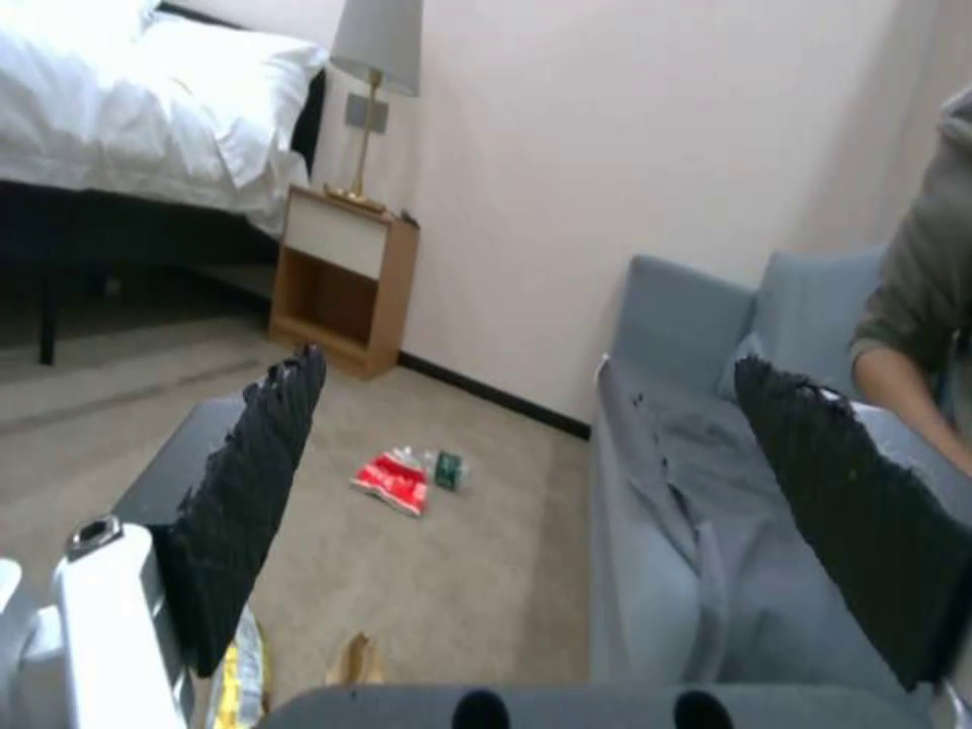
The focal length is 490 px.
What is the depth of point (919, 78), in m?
1.644
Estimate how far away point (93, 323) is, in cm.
145.4
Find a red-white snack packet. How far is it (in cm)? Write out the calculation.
Pixel: (390, 477)
Edge pixels: (364, 464), (427, 496)
Span in the image = √((427 - 364)² + (496 - 464)²) = 71 px
Real span ≈ 15.9 cm
Depth = focal length × real span / span in the image = 490 × 15.9 / 71 = 109.7 cm
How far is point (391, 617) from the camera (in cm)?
80.6
